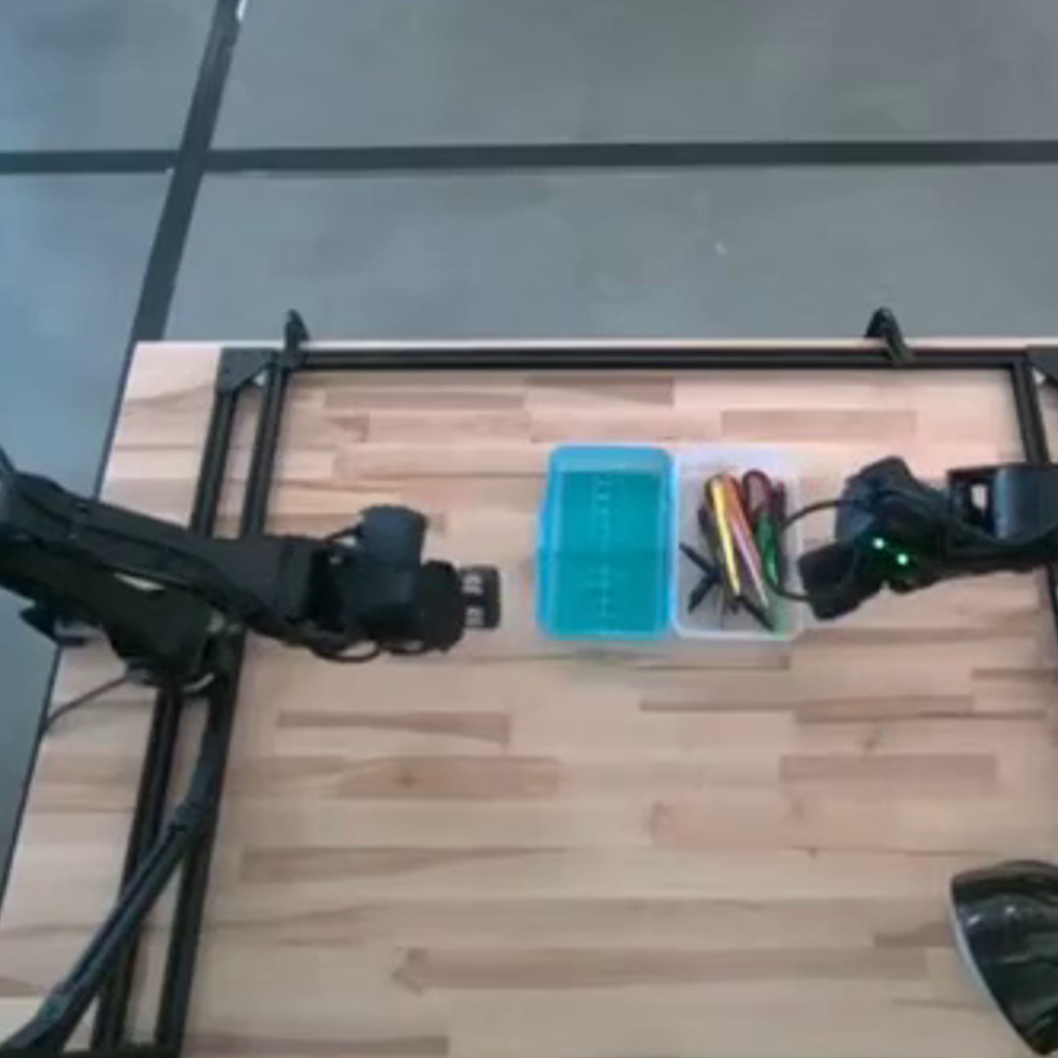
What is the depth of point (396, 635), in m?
0.799
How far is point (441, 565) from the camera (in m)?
0.943
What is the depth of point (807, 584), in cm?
89.3
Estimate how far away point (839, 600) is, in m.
0.882
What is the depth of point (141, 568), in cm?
72.2
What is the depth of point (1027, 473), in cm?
76.0
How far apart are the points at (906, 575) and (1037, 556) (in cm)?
14.4
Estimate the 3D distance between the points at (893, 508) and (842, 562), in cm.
12.1
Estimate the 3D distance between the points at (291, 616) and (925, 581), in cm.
51.5
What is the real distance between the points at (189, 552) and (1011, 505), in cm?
60.6
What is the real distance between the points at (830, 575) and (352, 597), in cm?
40.2
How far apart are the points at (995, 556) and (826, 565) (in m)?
0.161
